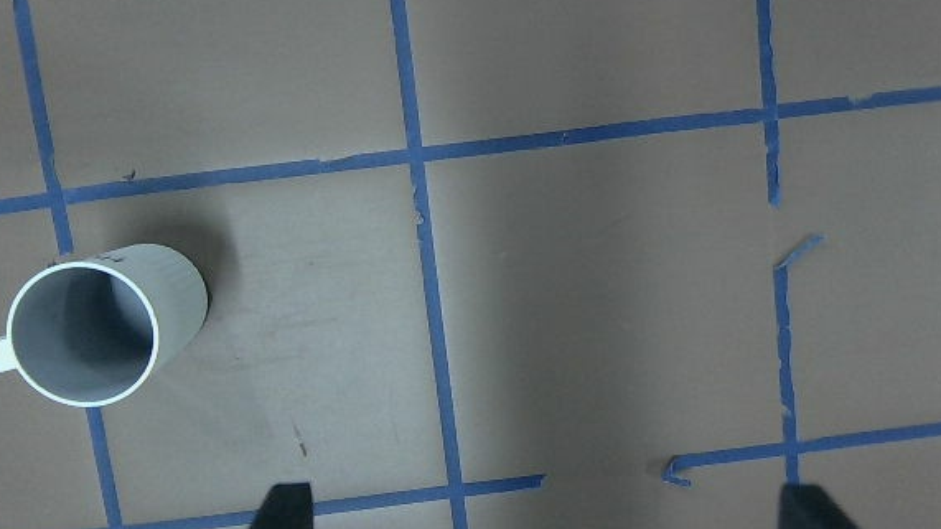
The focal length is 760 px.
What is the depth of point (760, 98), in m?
0.52
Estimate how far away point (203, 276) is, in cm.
52.0
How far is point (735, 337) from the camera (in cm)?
53.4
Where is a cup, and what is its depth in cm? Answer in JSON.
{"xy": [101, 320], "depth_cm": 51.4}
